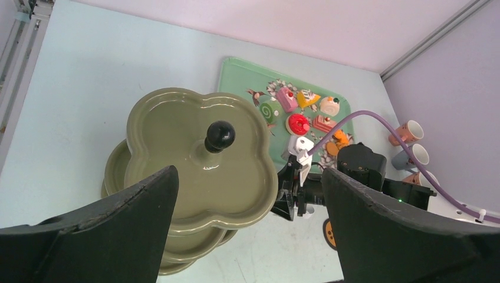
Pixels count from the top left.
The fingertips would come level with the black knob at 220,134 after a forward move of 8.6 cm.
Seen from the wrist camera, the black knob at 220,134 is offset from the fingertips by 2.9 cm left.
